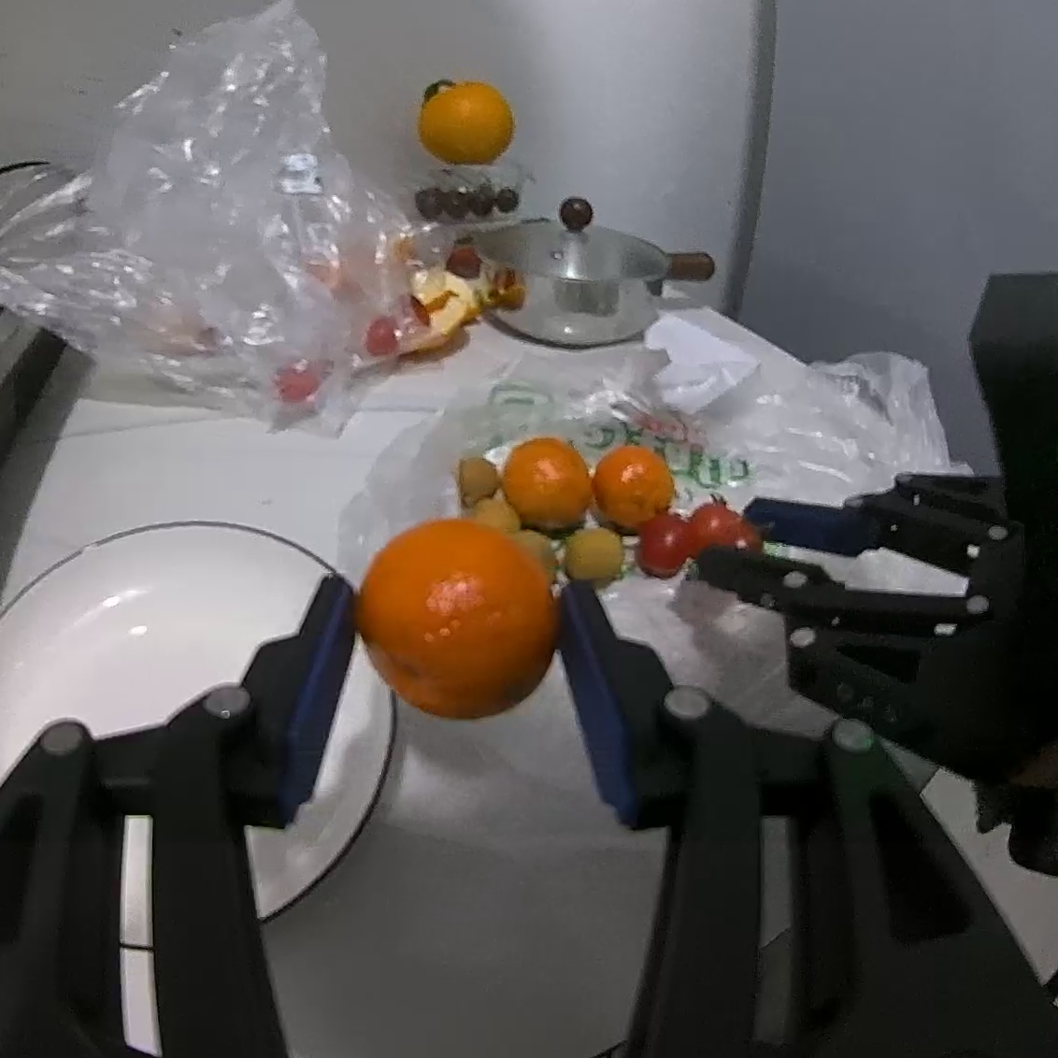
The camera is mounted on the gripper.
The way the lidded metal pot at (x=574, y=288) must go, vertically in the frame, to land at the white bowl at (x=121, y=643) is down.
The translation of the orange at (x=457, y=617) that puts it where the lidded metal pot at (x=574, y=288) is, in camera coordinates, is 0.091 m to the right, 0.154 m up and 0.308 m forward.
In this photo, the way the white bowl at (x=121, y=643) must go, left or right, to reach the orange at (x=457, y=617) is right.
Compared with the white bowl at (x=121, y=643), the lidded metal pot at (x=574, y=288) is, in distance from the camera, farther.
